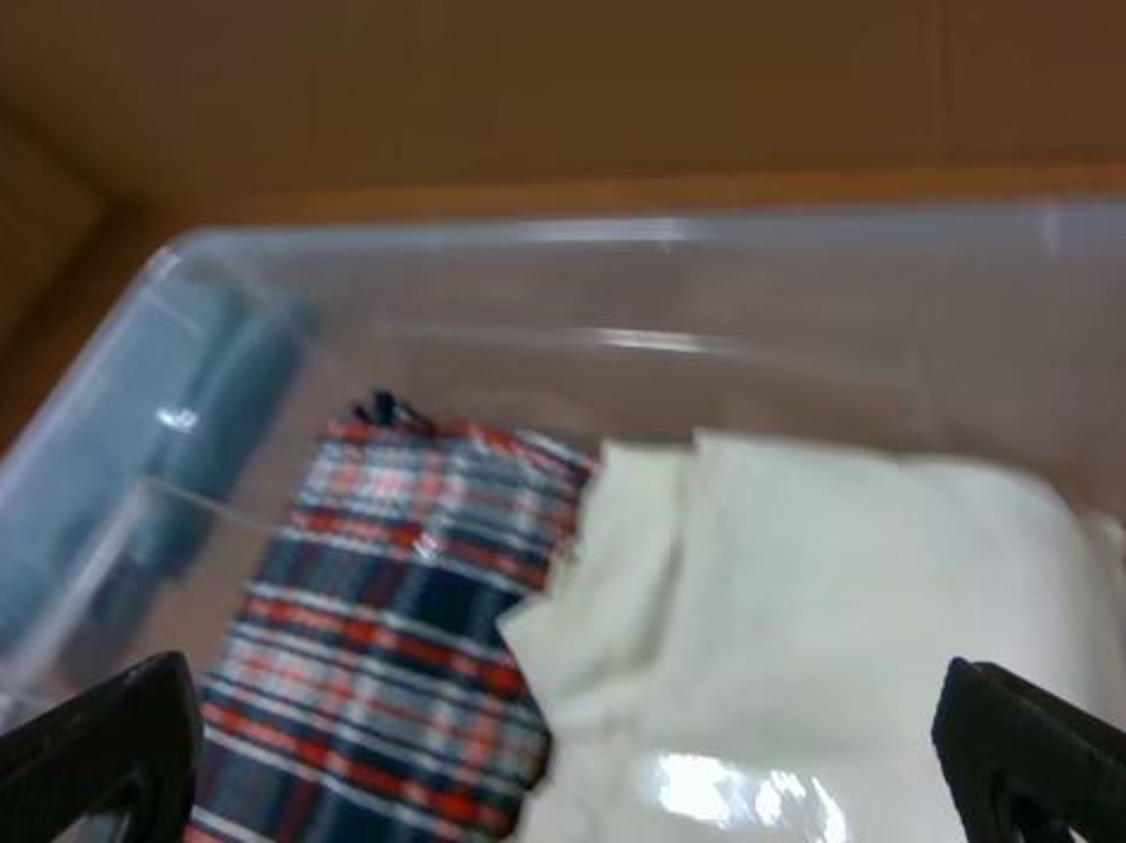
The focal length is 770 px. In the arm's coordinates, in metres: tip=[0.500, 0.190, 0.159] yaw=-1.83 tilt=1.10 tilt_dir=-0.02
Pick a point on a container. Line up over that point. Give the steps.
Container: at (1098, 343)
Where the gripper would land: (772, 810)
Offset right in the image ≈ 0.086 m
Offset up in the image ≈ 0.075 m
Image right, in the arm's axes = (cos(yaw), sin(yaw)) = (cos(-1.83), sin(-1.83)) = (-0.256, -0.967)
Image up, in the arm's axes = (-sin(yaw), cos(yaw)) = (0.967, -0.256)
Move = offset right × image right + offset up × image up = 0.086 × (-0.256, -0.967) + 0.075 × (0.967, -0.256) = (0.051, -0.102) m
New position = tip + move = (0.500, 0.190) + (0.051, -0.102) = (0.551, 0.088) m
Distance to move = √(0.051² + (-0.102)²) = 0.114 m
Lined up before moving (within 0.02 m)? 0.114 ≥ 0.02, so no
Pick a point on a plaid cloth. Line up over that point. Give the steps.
Plaid cloth: at (374, 732)
Where the gripper would land: (772, 810)
Offset right in the image ≈ -0.123 m
Offset up in the image ≈ 0.030 m
Image right, in the arm's axes = (cos(yaw), sin(yaw)) = (cos(-1.83), sin(-1.83)) = (-0.256, -0.967)
Image up, in the arm's axes = (-sin(yaw), cos(yaw)) = (0.967, -0.256)
Move = offset right × image right + offset up × image up = -0.123 × (-0.256, -0.967) + 0.030 × (0.967, -0.256) = (0.060, 0.111) m
New position = tip + move = (0.500, 0.190) + (0.060, 0.111) = (0.560, 0.301) m
Distance to move = √(0.060² + 0.111²) = 0.126 m
Lined up before moving (within 0.02 m)? 0.126 ≥ 0.02, so no
